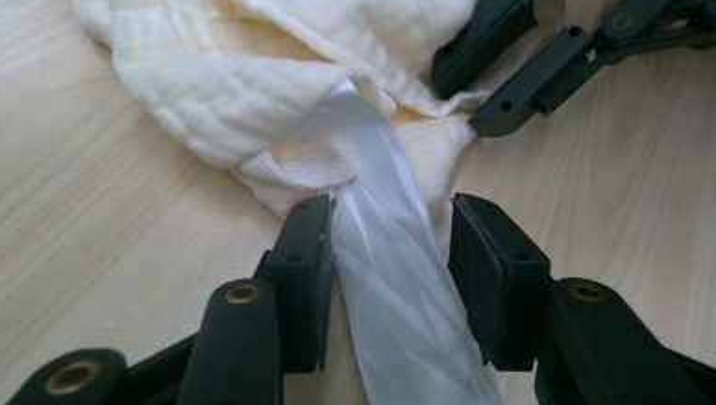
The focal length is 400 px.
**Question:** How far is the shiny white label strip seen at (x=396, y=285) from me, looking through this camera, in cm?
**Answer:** Estimated at 9.5cm.

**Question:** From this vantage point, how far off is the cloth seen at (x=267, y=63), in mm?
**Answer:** Estimated at 94mm.

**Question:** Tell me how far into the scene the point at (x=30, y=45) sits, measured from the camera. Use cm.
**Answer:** It's roughly 13.5cm from the lens.

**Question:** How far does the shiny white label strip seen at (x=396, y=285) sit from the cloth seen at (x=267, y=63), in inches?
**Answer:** My estimate is 2.4in.

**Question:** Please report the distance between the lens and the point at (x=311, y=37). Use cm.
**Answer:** 9.8cm from the camera.

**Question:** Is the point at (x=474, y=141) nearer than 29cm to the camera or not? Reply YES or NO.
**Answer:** YES

